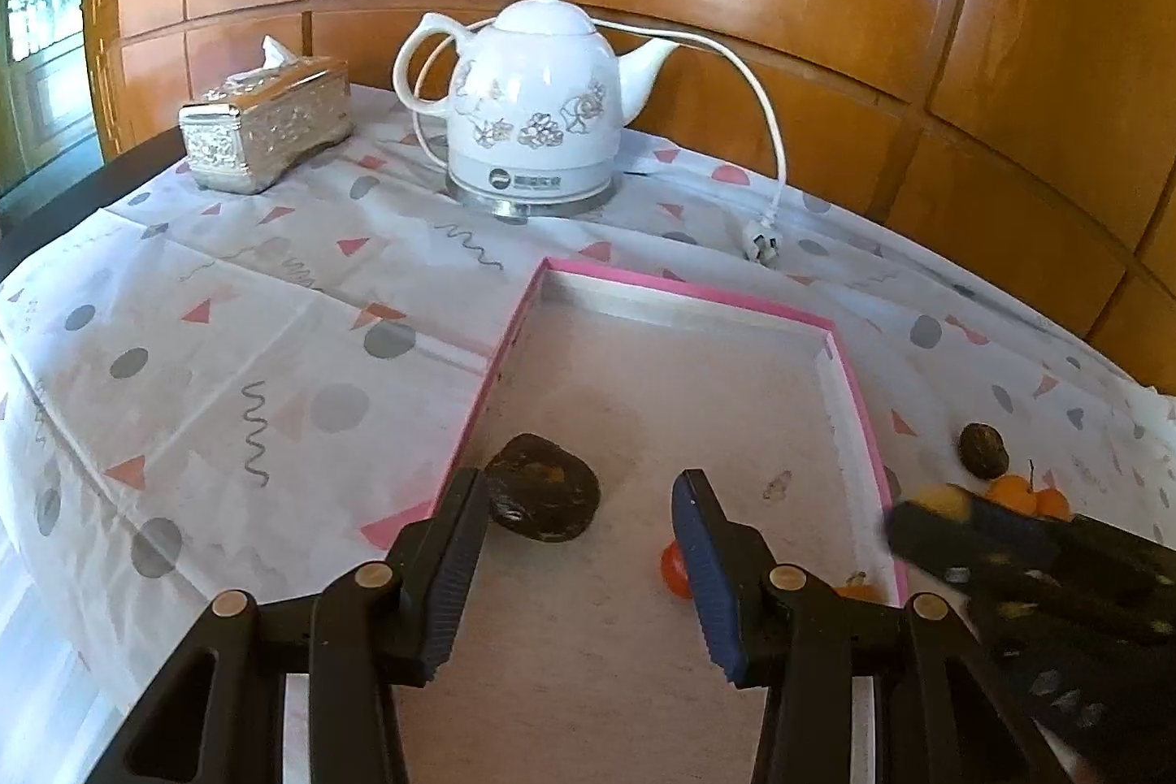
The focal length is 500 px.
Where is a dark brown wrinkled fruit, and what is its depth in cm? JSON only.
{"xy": [543, 491], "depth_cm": 17.9}
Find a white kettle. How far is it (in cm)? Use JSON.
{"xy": [539, 106], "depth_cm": 33.5}
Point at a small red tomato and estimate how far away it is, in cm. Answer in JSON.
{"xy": [670, 575], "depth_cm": 17.0}
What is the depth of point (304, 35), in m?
0.533
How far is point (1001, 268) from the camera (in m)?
0.419
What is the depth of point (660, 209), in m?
0.432
